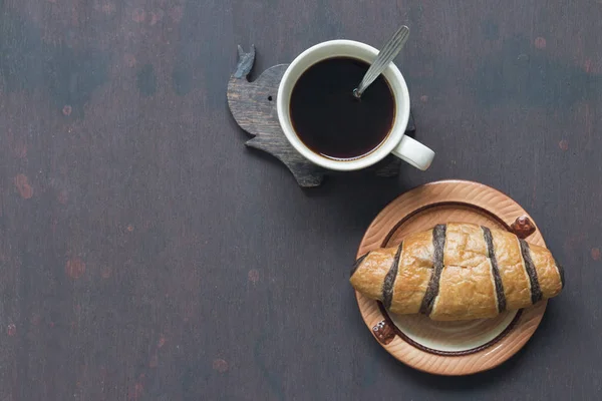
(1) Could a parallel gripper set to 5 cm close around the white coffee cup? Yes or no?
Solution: no
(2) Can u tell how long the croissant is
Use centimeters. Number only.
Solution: 14.2
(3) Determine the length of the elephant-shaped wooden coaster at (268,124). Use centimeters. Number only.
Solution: 13.2
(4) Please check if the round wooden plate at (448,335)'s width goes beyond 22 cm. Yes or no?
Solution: no
